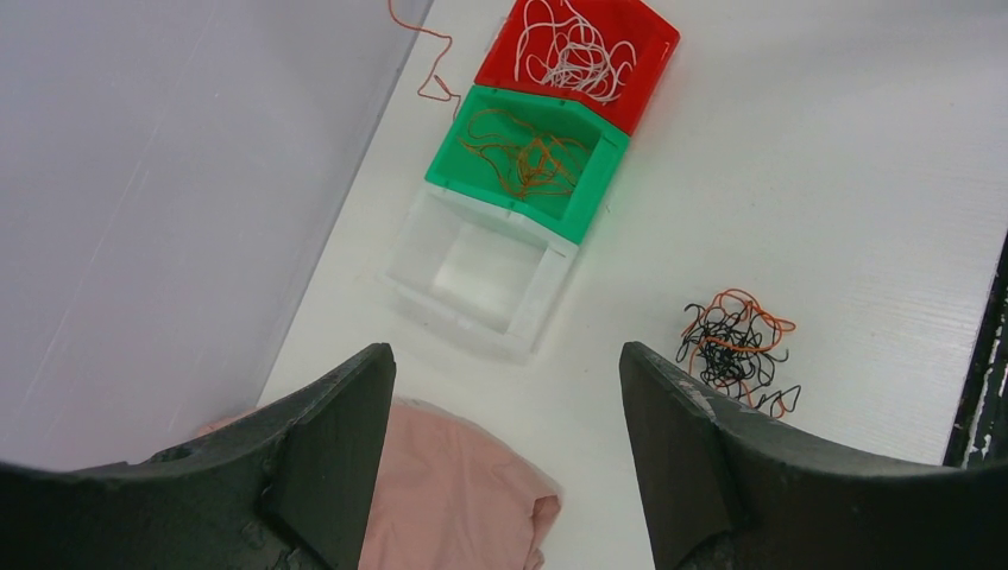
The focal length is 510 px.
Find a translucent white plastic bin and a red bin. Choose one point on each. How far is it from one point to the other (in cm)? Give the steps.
Translucent white plastic bin: pixel (477, 261), depth ≈ 59.0 cm
Red bin: pixel (635, 29), depth ≈ 52.9 cm
Difference in the image plane ≈ 29.2 cm
Depth difference = 59.0 − 52.9 = 6.1 cm
Straight-line distance = √(difference in the image plane² + depth difference²) = √(29.2² + 6.1²) = 29.8 cm
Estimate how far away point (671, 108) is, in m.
0.529
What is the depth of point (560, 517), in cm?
46.3
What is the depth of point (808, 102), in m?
0.464
